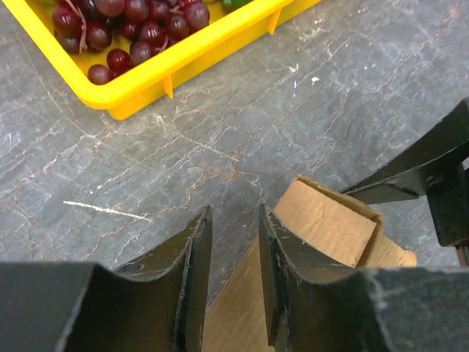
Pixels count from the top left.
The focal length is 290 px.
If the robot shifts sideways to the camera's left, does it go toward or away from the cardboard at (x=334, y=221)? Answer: away from
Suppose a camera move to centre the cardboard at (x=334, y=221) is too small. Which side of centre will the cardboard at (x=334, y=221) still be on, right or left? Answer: right
